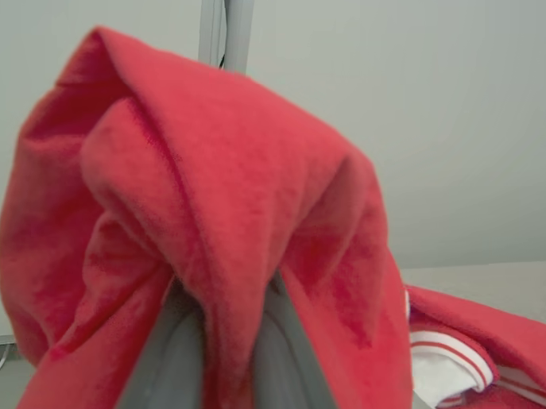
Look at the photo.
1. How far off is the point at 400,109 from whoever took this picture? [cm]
75.3 centimeters
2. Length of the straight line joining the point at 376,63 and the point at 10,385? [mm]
873 millimeters
